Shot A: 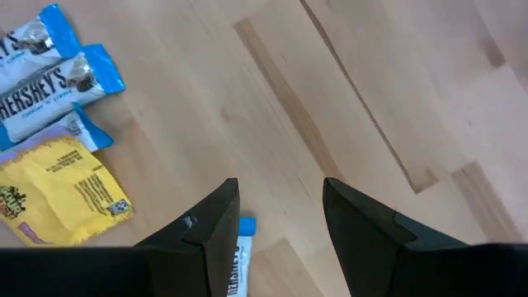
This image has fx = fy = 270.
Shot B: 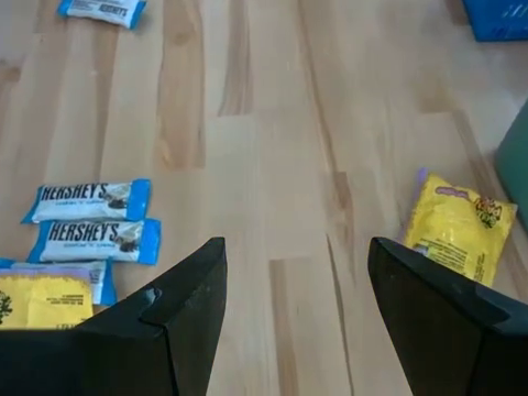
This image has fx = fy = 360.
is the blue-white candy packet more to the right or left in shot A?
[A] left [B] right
A
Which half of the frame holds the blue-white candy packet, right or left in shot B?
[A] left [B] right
A
